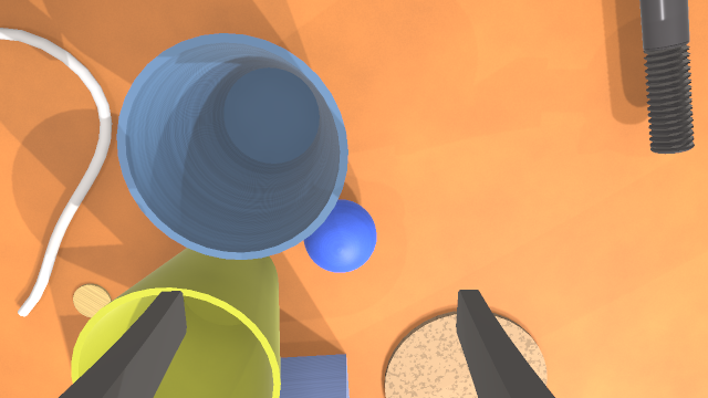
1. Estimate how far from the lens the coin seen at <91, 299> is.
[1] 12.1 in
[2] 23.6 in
[1]
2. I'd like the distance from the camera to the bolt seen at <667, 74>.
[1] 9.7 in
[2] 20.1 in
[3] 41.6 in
[1]
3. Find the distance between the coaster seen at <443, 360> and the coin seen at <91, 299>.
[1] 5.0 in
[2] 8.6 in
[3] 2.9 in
[2]
